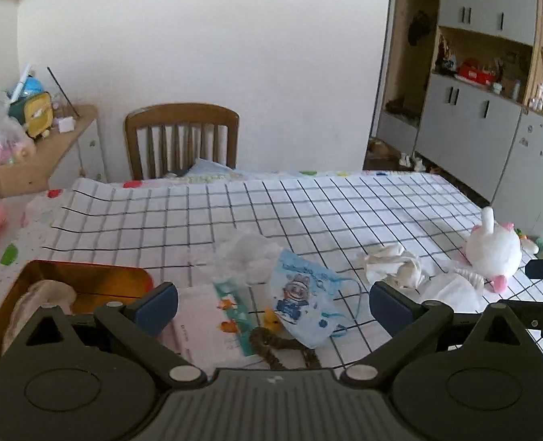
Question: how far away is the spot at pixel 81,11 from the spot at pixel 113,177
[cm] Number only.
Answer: 73.1

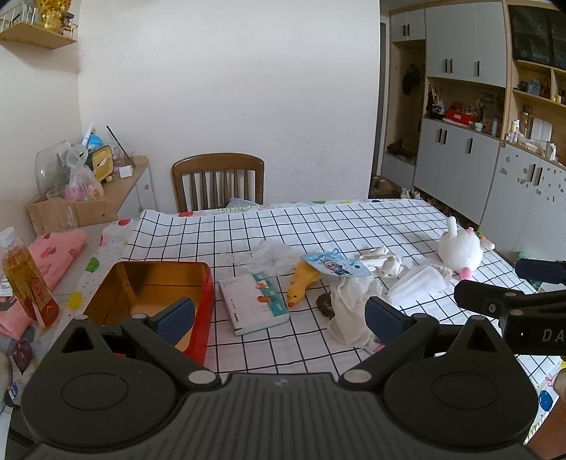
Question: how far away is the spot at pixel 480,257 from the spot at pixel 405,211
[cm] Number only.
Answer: 32.1

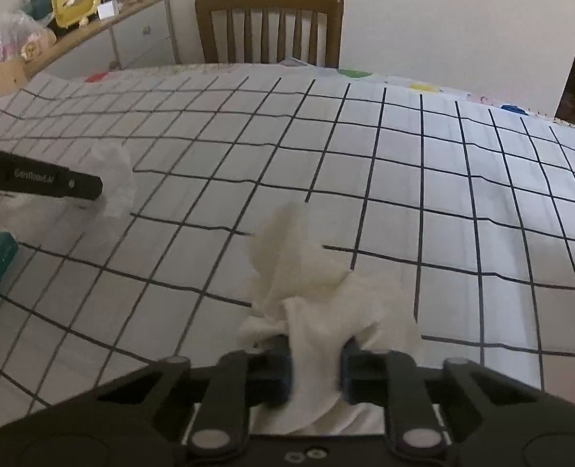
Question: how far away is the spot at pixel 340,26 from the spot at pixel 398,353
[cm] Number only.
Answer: 86.6

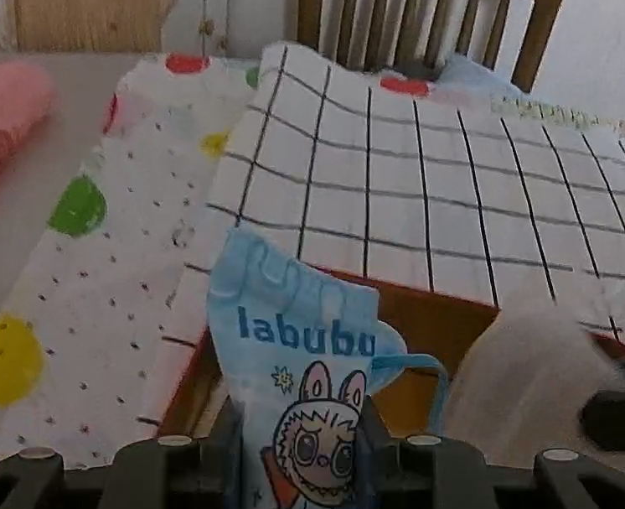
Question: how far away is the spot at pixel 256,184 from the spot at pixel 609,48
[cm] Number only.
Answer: 105.4

